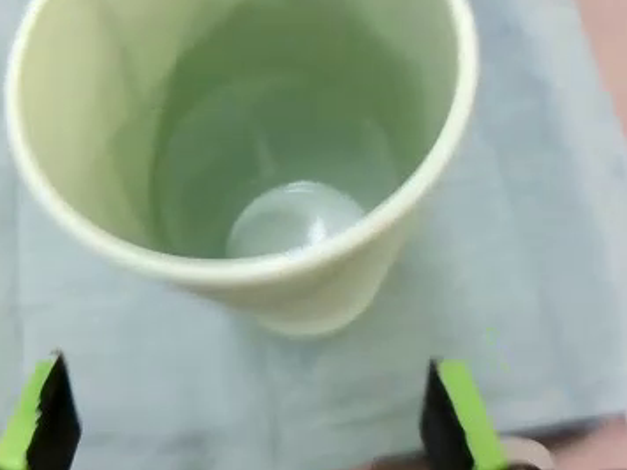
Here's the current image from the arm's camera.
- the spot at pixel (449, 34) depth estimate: 111 mm.
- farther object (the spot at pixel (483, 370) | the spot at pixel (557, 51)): The spot at pixel (557, 51).
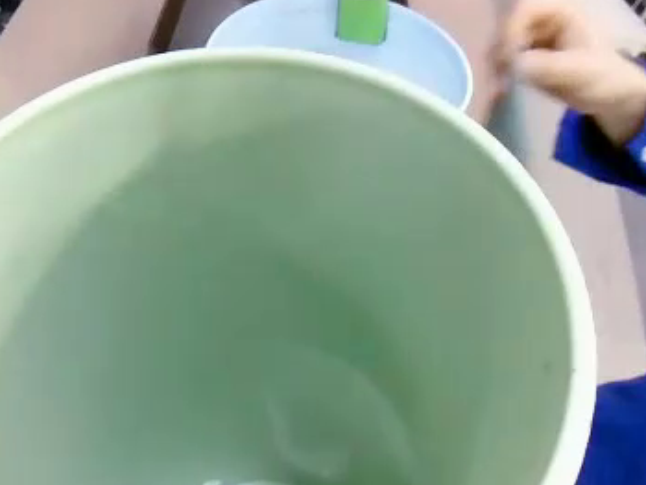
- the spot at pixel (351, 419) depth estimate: 160 mm.
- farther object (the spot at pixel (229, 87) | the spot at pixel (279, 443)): The spot at pixel (279, 443).
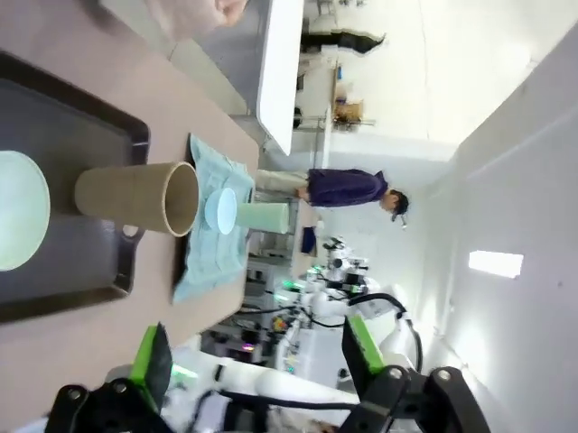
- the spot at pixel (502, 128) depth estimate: 2515 mm.
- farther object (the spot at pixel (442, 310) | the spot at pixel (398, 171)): The spot at pixel (398, 171).
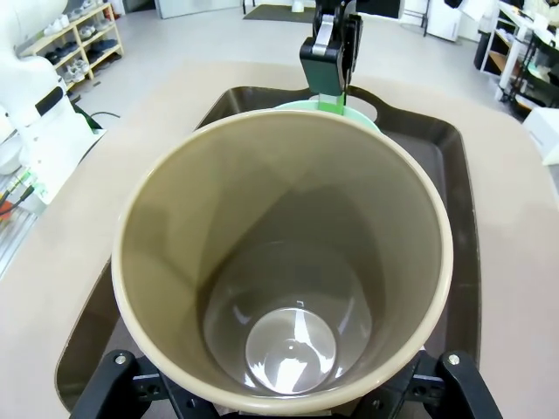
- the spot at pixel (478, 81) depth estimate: 2203 mm.
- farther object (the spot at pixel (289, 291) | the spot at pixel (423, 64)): The spot at pixel (423, 64).
